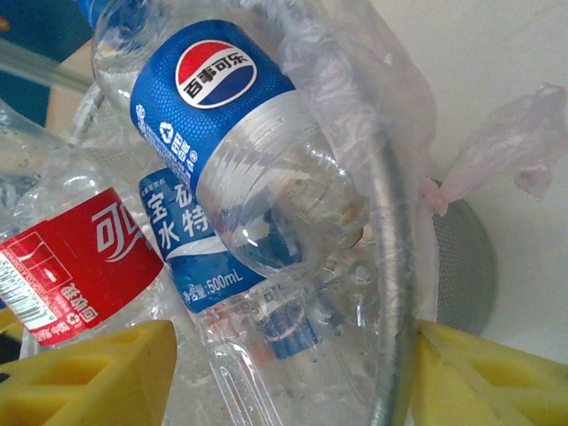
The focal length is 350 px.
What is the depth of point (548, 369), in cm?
6.7
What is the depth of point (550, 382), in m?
0.06
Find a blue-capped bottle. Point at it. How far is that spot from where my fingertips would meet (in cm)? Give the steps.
Where the fingertips would meet: at (287, 337), depth: about 9.4 cm
Blue-capped bottle: at (184, 67), depth: about 11.3 cm
Ahead = object depth - fingertip depth = 11.3 - 9.4 = 1.9 cm
Right of the fingertips: about -3.3 cm
Down from the fingertips: about -8.1 cm
Straight-line distance = sqrt(ahead^2 + right^2 + down^2) = sqrt(1.9^2 + (-3.3)^2 + (-8.1)^2) = 9.0 cm
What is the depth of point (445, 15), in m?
0.36
